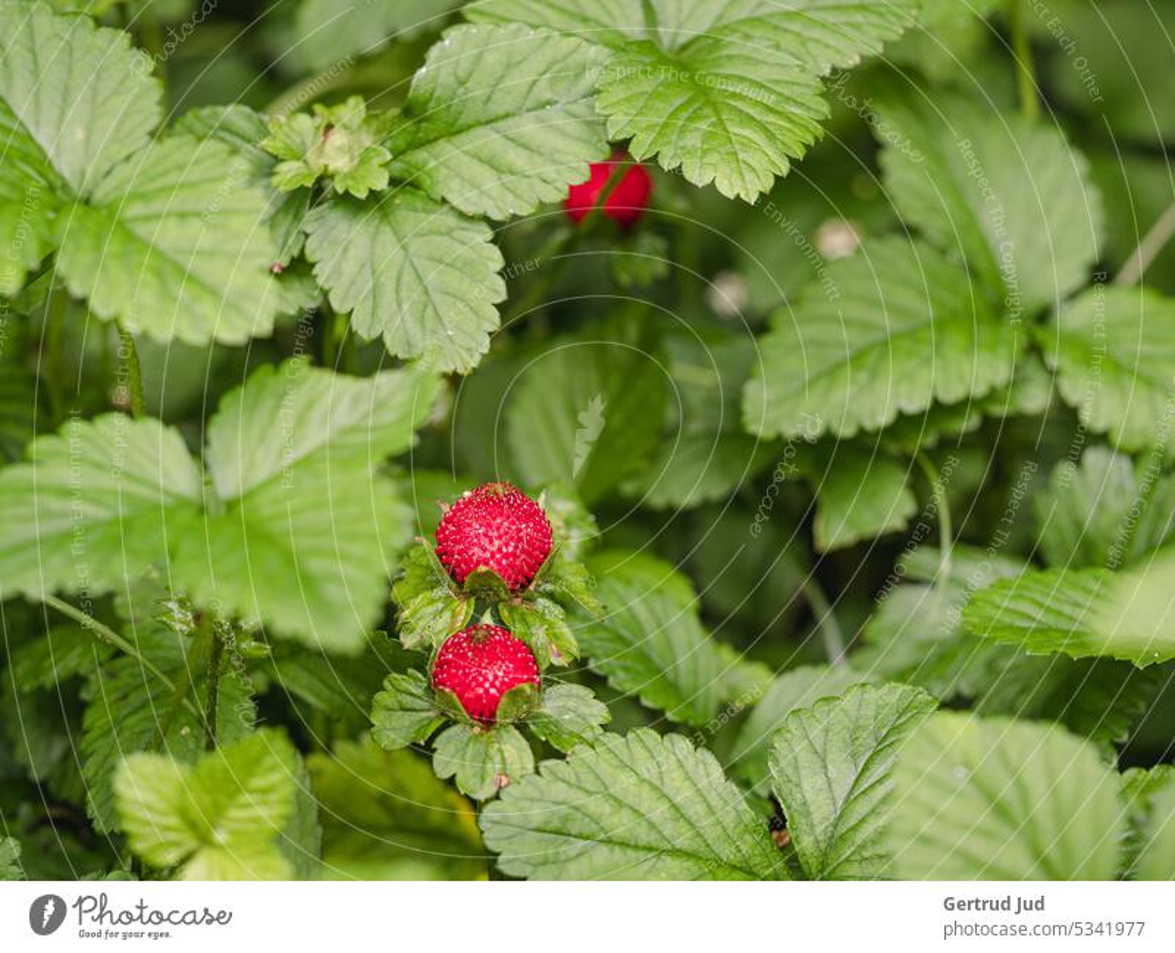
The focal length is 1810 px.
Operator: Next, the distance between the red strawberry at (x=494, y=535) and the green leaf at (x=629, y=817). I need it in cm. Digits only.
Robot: 3.5
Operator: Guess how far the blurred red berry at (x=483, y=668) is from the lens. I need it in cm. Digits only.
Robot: 18.9
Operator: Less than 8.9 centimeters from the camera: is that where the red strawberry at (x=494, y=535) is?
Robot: no
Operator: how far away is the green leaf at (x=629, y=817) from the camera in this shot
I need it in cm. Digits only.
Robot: 19.7
